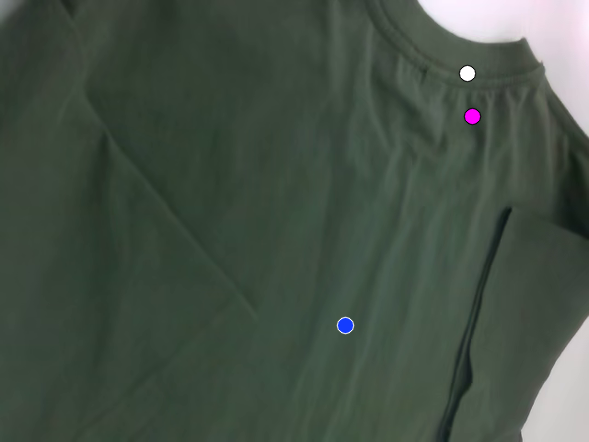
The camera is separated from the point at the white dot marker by 332 mm.
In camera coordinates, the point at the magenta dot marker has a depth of 344 mm.
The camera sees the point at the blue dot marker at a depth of 326 mm.
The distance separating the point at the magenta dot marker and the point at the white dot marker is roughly 27 mm.
